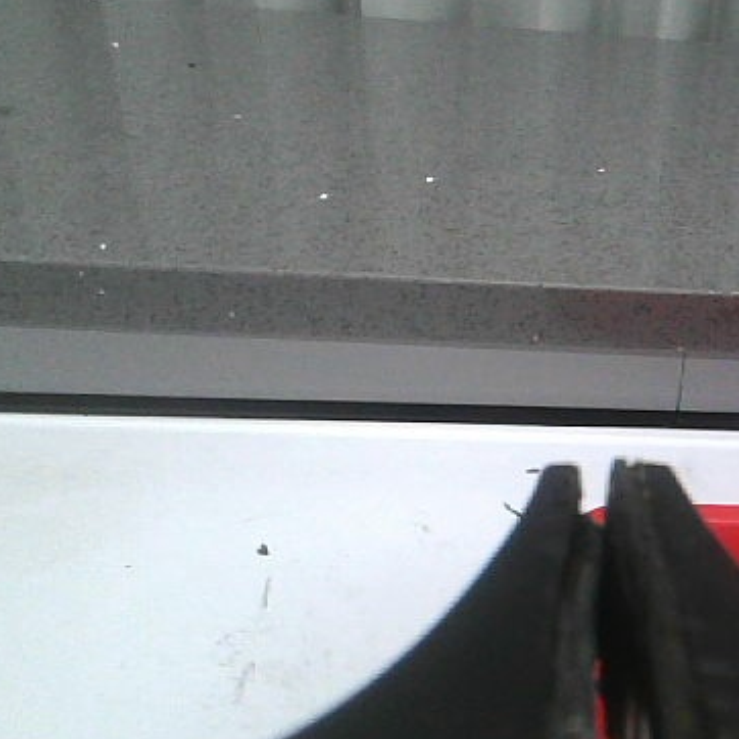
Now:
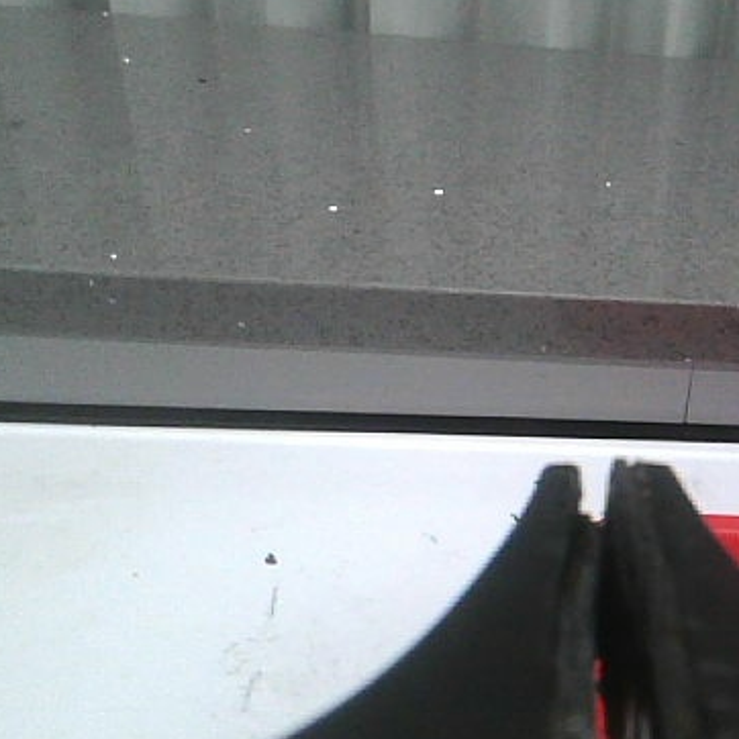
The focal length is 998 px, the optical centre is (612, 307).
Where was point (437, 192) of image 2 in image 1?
[429, 180]
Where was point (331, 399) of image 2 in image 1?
[323, 388]
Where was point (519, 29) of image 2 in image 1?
[512, 12]
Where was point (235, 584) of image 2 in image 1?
[227, 575]
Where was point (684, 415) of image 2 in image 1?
[676, 403]
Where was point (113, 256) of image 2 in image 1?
[102, 245]
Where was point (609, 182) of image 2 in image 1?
[602, 169]
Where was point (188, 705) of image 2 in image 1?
[180, 696]
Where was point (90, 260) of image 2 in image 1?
[79, 250]
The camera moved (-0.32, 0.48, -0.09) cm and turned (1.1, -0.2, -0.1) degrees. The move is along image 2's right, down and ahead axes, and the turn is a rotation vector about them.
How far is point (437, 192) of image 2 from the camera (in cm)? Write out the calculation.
In image 1: (429, 180)
Lens distortion: small
With the camera's turn undone = (429, 180) rotated by (-1.1, 0.2, 0.1) degrees = (433, 199)
Parallax in y = 199 - 192 = 7 px, too small to triangulate
Depth ≈ 69.5 cm
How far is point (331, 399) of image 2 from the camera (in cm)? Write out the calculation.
In image 1: (323, 388)
Lens distortion: small
With the camera's turn undone = (323, 388) rotated by (-1.1, 0.2, 0.1) degrees = (326, 407)
Parallax in y = 407 - 399 = 8 px, too small to triangulate
Depth ≈ 59.5 cm
